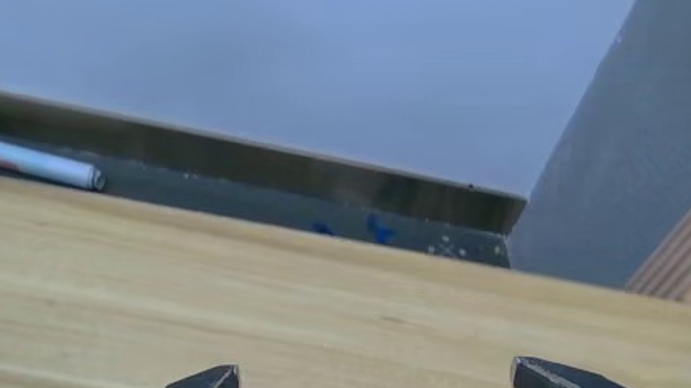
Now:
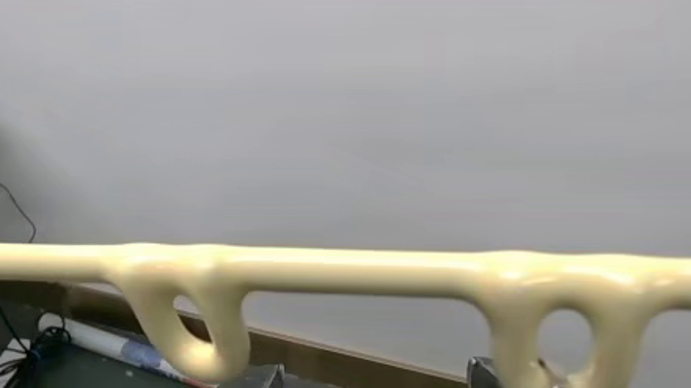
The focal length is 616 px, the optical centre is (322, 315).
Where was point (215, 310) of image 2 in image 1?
moved
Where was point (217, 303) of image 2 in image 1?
moved
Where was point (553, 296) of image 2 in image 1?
moved
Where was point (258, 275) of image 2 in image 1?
moved
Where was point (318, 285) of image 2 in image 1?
moved
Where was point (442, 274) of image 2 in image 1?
moved
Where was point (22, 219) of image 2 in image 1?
out of view
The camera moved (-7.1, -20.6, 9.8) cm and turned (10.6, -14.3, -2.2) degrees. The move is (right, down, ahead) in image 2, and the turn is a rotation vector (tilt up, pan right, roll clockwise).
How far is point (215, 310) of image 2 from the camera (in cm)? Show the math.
Match in image 1: it moved, so can't triangulate
Estimated depth ≈ 7.0 cm
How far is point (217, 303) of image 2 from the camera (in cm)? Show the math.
Match in image 1: it moved, so can't triangulate
Estimated depth ≈ 7.0 cm
